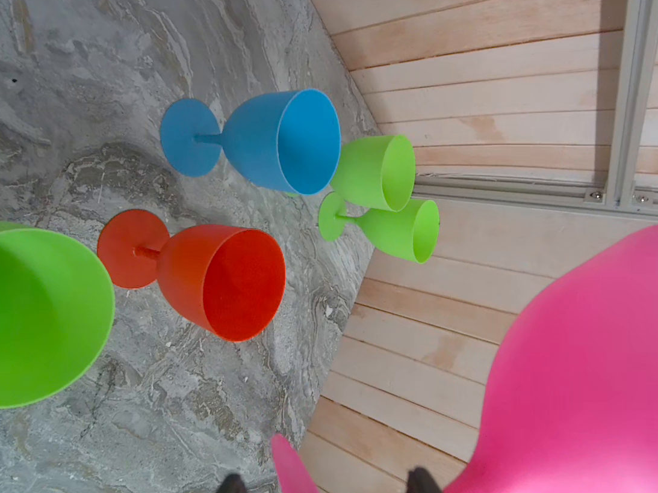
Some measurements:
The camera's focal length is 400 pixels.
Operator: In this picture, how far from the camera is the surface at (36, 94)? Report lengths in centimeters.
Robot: Estimated at 32.4 centimeters.
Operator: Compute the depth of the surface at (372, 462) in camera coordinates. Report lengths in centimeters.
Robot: Depth: 69.3 centimeters.
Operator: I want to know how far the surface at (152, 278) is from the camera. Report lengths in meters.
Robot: I'd say 0.422 meters.
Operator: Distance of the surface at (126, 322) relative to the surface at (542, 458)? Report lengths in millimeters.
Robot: Roughly 400 millimeters in a straight line.
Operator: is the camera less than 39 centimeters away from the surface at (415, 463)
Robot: No
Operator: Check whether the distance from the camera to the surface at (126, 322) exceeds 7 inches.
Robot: Yes
